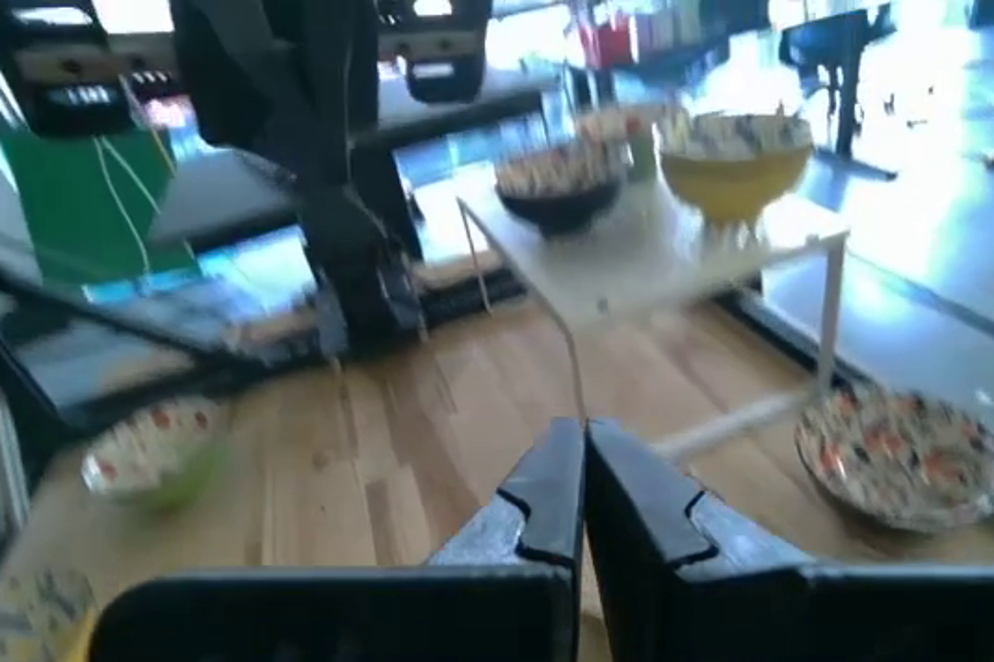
Judging by the image, how wide do you think the mini bowl at pixel (149, 463) is, in cm? Answer: 12.5 cm
